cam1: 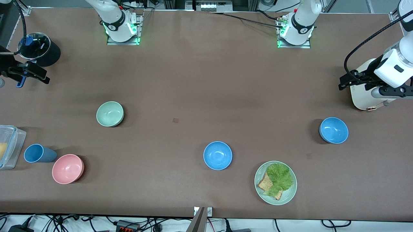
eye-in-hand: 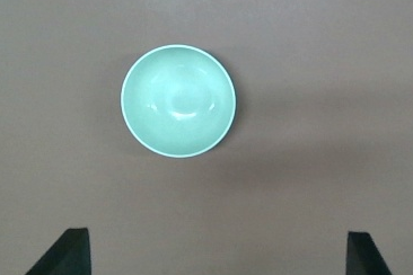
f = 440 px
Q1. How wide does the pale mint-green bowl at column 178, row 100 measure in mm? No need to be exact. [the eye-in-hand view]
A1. The width across the pale mint-green bowl at column 178, row 100 works out to 137 mm.

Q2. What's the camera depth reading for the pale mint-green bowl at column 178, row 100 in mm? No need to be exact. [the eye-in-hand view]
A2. The pale mint-green bowl at column 178, row 100 lies at roughly 553 mm from the camera.

